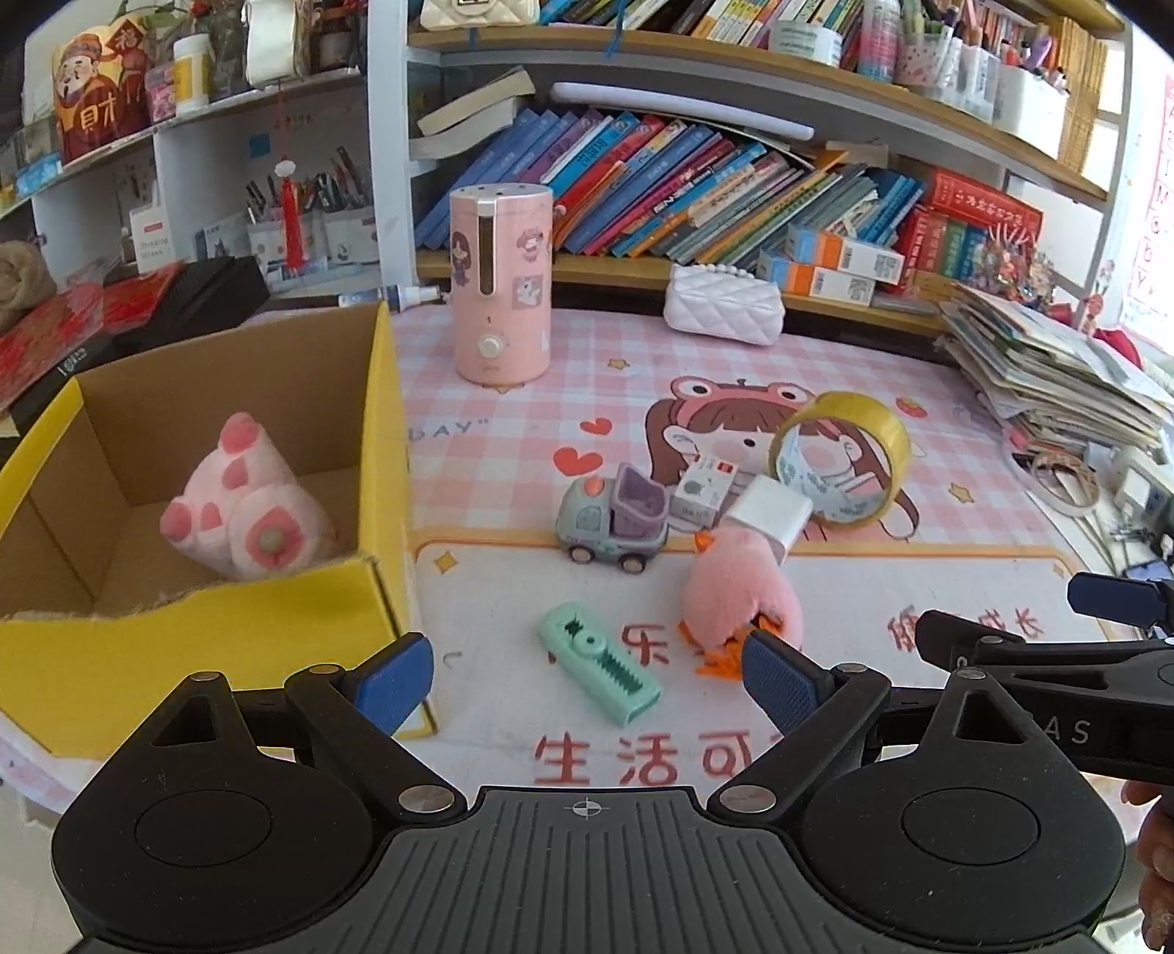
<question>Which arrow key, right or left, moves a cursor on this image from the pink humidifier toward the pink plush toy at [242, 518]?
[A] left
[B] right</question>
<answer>[A] left</answer>
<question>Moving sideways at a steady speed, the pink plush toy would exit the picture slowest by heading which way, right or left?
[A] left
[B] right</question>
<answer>[B] right</answer>
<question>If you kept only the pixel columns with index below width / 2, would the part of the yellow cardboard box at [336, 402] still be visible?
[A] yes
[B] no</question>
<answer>[A] yes</answer>
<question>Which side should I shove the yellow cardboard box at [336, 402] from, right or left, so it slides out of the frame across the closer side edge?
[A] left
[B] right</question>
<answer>[B] right</answer>
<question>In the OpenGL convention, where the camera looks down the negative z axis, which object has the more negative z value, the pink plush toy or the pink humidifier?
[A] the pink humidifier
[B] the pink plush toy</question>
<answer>[A] the pink humidifier</answer>
